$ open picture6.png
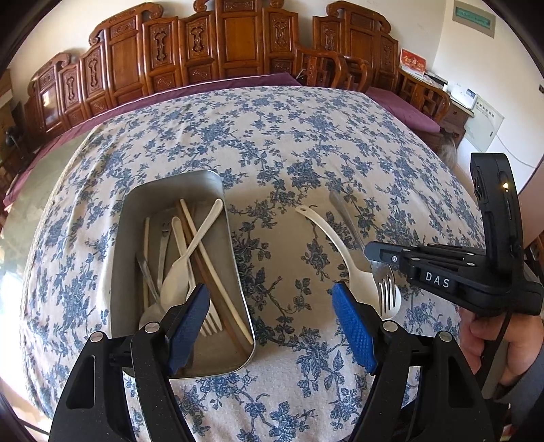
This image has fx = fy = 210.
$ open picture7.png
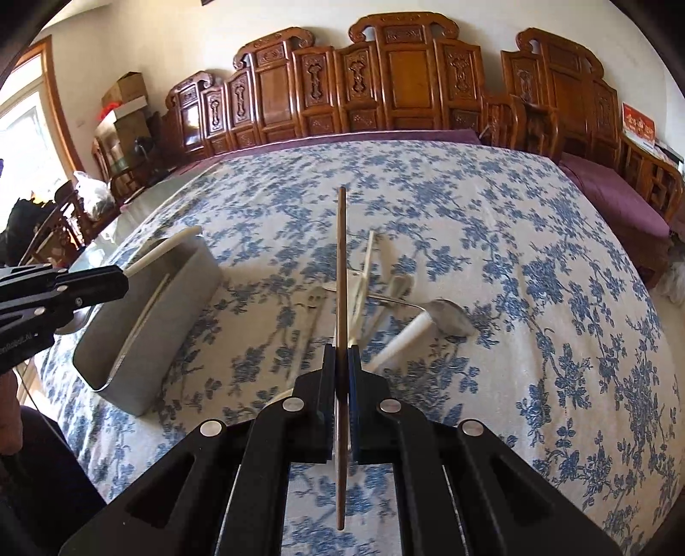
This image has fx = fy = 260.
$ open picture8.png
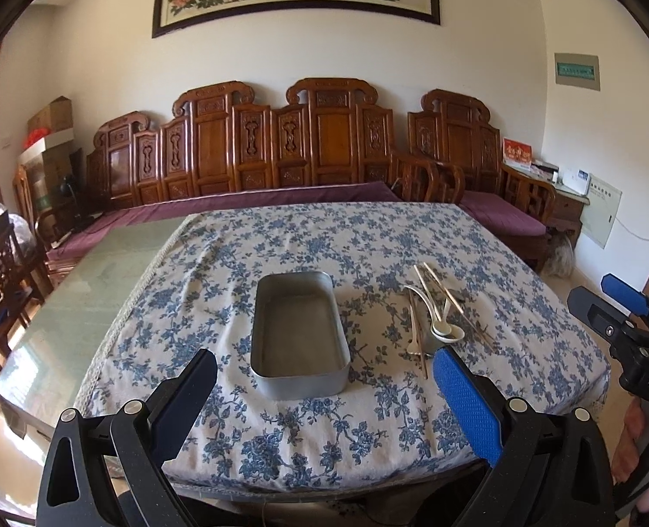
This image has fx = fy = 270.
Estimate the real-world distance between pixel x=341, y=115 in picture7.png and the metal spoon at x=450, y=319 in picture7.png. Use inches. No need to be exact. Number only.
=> 49
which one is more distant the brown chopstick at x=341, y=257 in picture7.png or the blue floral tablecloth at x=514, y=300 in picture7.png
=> blue floral tablecloth
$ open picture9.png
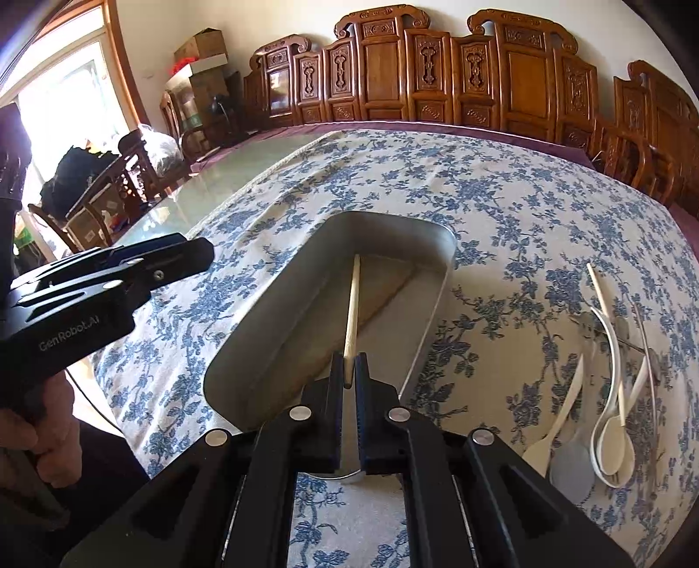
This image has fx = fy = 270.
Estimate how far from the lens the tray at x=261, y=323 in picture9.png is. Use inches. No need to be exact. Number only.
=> 8
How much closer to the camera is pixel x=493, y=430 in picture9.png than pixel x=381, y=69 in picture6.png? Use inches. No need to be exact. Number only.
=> 34
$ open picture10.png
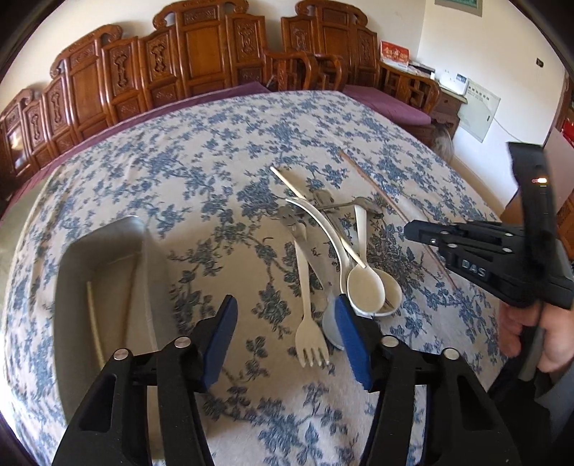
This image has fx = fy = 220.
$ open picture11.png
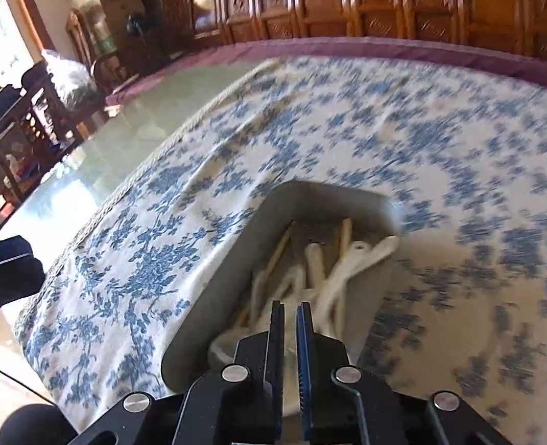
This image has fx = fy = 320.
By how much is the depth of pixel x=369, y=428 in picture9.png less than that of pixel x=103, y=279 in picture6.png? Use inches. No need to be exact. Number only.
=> 5
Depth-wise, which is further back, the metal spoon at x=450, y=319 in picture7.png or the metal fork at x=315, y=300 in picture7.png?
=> metal fork
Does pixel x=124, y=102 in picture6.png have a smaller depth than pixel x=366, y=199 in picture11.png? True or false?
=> False.
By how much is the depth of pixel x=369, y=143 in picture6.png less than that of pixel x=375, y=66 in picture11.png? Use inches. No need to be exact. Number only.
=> 7
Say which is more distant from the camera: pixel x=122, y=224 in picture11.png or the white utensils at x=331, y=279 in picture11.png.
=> pixel x=122, y=224 in picture11.png
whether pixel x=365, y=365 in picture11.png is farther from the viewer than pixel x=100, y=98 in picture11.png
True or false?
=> False.
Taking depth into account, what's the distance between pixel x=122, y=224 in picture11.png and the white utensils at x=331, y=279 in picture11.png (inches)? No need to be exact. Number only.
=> 12
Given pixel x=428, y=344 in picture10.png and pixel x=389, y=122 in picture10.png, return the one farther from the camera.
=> pixel x=389, y=122 in picture10.png
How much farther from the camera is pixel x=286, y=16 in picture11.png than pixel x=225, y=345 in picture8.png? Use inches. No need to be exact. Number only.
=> 34
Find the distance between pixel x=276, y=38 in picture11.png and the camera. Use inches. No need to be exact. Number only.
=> 52
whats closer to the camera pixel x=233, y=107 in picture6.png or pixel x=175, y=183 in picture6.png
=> pixel x=175, y=183 in picture6.png
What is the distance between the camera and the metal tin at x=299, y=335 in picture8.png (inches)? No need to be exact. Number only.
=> 16
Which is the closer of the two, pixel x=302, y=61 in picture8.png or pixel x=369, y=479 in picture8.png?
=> pixel x=369, y=479 in picture8.png
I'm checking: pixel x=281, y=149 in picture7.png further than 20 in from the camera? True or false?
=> True.
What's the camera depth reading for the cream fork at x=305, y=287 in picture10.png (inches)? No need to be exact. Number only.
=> 8
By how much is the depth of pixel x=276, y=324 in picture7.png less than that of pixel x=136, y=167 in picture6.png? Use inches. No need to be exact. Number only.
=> 3
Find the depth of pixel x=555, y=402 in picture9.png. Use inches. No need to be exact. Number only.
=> 6
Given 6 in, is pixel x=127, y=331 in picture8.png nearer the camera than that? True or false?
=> False.
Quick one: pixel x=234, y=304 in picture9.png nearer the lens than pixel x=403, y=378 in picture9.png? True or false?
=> False.
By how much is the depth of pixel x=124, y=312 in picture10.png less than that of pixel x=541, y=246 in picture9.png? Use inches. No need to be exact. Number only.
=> 3
